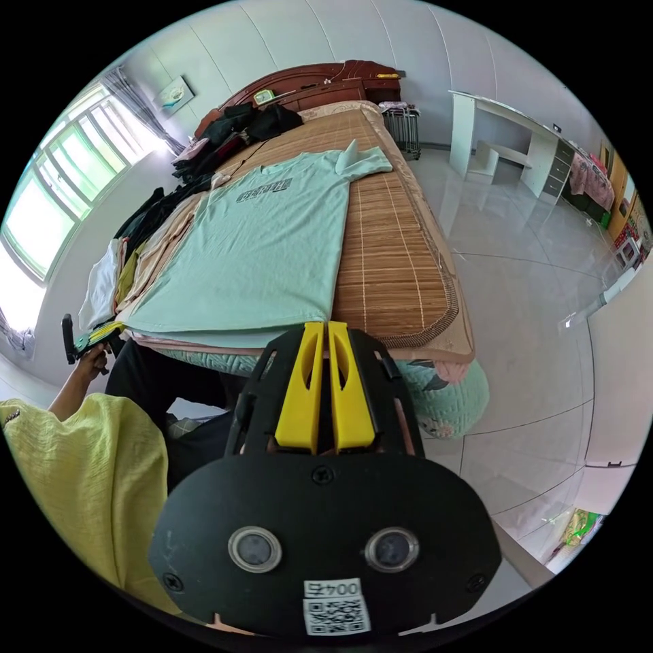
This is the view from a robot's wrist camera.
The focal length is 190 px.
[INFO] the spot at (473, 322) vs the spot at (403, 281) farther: The spot at (473, 322)
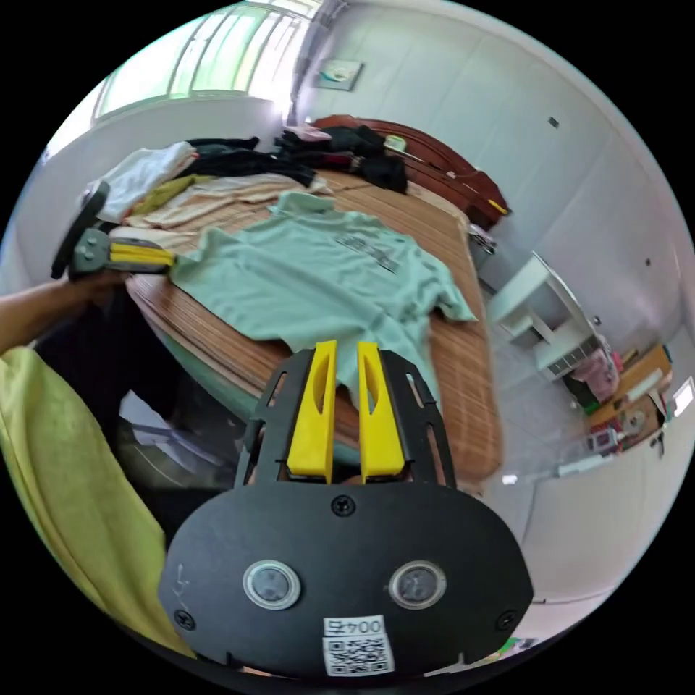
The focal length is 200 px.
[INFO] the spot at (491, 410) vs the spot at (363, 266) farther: The spot at (363, 266)
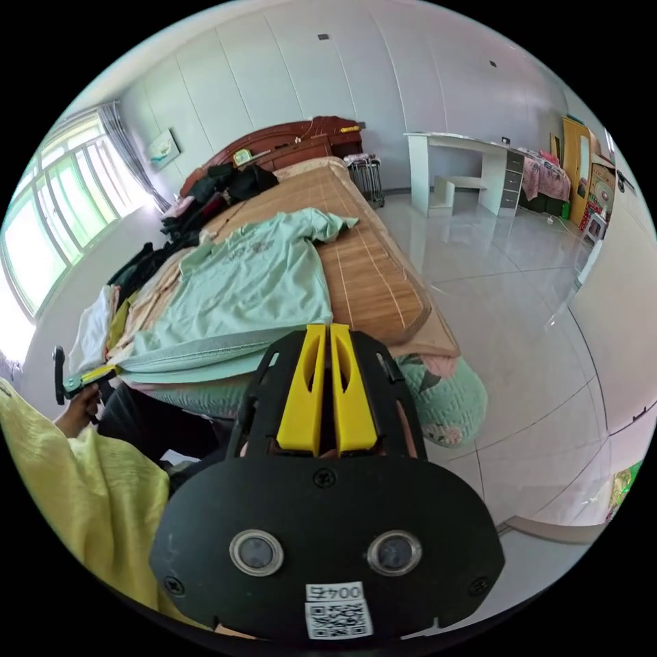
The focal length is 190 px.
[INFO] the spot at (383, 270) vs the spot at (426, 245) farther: The spot at (426, 245)
